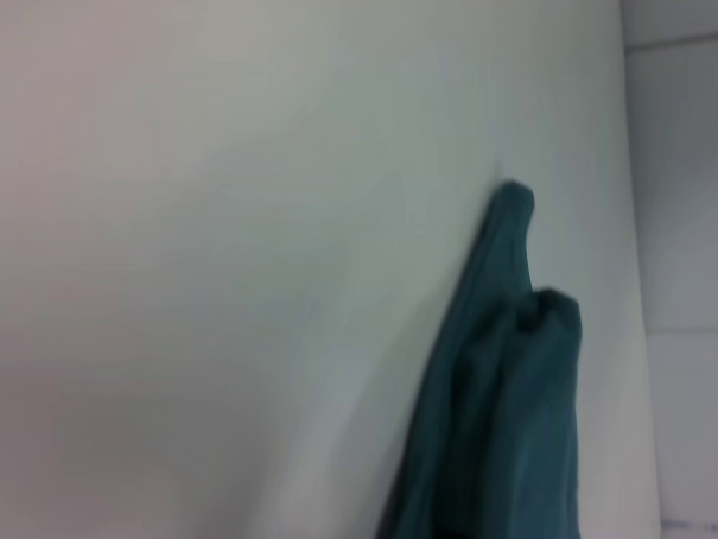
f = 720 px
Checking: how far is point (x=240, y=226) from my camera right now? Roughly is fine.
15 centimetres
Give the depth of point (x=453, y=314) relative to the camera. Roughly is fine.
27 centimetres
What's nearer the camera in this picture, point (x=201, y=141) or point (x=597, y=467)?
point (x=201, y=141)
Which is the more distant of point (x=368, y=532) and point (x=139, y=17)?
point (x=368, y=532)
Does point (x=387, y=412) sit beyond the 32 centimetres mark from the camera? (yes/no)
no
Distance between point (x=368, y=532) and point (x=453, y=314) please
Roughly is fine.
9 centimetres
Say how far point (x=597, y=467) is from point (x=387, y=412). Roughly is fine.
42 centimetres
